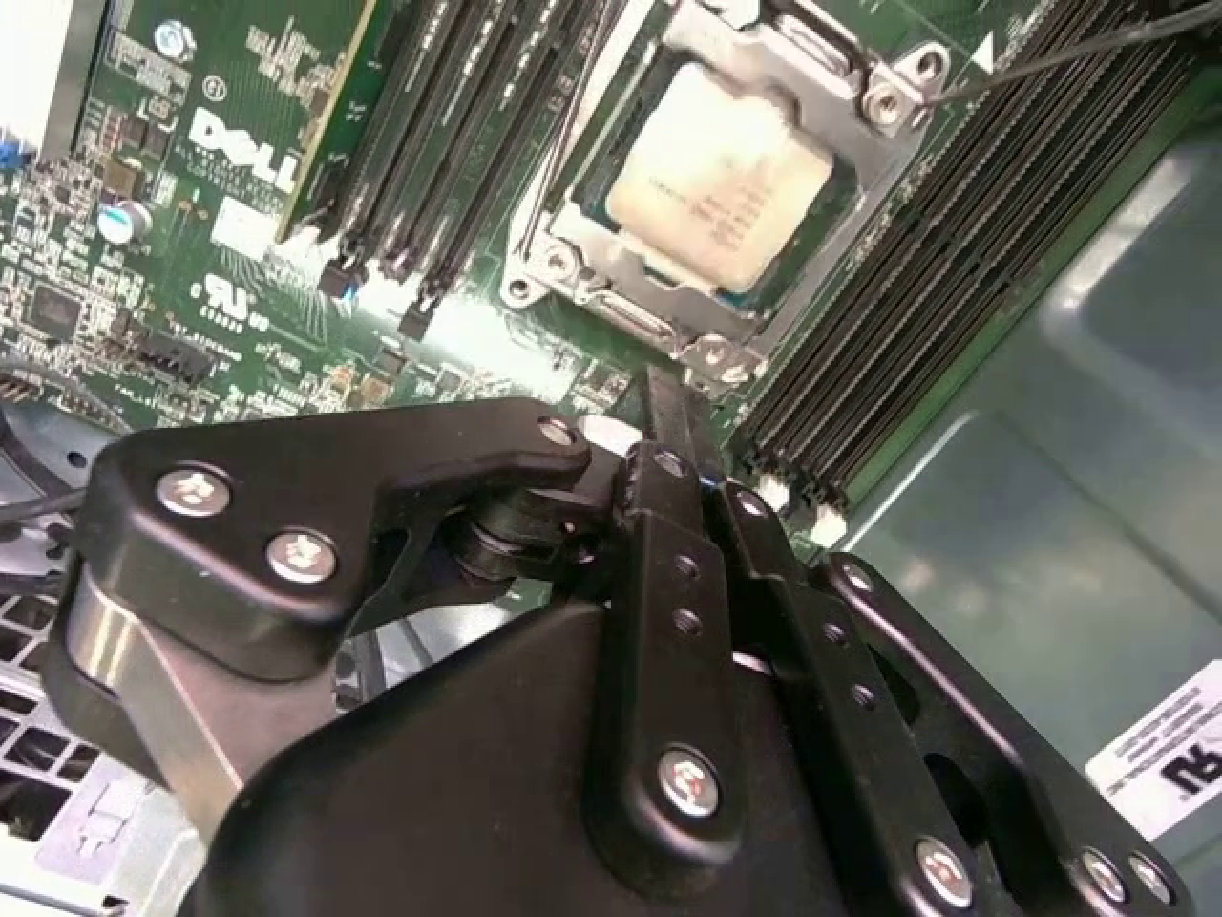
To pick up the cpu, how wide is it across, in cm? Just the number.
4.4
